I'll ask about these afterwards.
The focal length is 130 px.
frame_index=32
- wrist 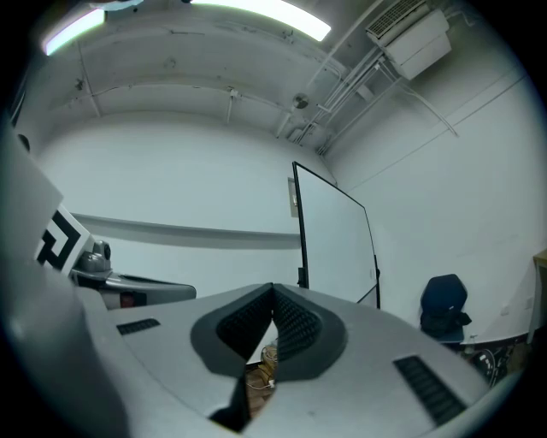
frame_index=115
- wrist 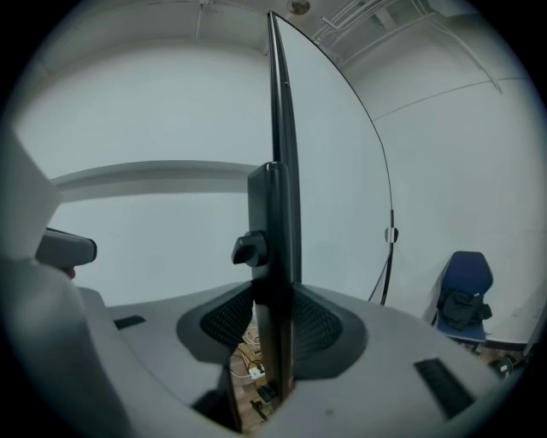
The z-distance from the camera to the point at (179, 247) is 28.2 inches.
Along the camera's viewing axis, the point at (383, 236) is 43.0 inches out.
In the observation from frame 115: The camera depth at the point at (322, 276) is 41.8 inches.
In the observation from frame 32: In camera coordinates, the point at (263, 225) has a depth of 49.7 inches.
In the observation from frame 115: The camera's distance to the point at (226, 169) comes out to 33.5 inches.
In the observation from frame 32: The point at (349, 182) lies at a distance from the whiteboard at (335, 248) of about 60.2 inches.
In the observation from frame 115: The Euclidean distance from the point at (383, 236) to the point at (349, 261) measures 18.5 inches.
